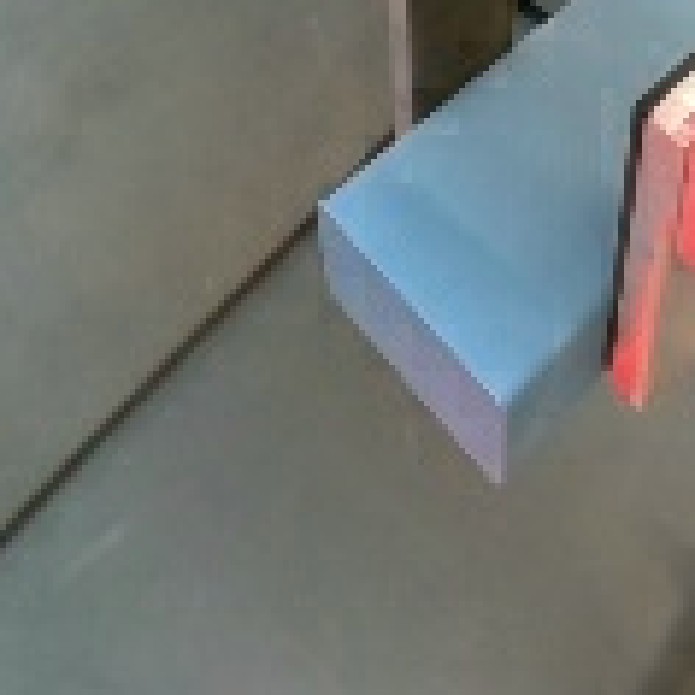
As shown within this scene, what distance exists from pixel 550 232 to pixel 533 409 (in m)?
0.022

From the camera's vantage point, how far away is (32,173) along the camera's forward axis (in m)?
0.363

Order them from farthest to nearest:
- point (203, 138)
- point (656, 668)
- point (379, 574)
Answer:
point (203, 138), point (379, 574), point (656, 668)

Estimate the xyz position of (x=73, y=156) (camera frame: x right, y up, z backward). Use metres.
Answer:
(-0.101, 0.053, -0.369)

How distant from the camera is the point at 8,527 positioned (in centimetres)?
36.1

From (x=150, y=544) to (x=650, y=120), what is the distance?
280mm

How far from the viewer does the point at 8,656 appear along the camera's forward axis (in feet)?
1.128

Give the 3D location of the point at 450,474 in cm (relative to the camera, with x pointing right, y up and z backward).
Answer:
(4.0, -3.7, -35.2)

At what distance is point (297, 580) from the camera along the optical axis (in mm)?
341

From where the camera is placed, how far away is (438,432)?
36.1 centimetres

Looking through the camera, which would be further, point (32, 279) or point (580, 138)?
point (32, 279)

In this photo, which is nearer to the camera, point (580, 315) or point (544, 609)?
point (580, 315)

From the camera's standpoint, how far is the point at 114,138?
0.375 m

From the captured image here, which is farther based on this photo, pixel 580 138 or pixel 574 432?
pixel 574 432

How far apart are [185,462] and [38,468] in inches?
2.09

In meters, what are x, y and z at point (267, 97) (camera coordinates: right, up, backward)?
(-0.032, 0.078, -0.402)

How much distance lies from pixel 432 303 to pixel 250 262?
0.270 m

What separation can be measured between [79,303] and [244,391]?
0.217ft

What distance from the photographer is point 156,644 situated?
338mm

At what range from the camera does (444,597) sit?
329 mm

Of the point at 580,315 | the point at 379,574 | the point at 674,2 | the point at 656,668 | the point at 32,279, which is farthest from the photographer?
the point at 32,279

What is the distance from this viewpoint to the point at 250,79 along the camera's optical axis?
398 millimetres
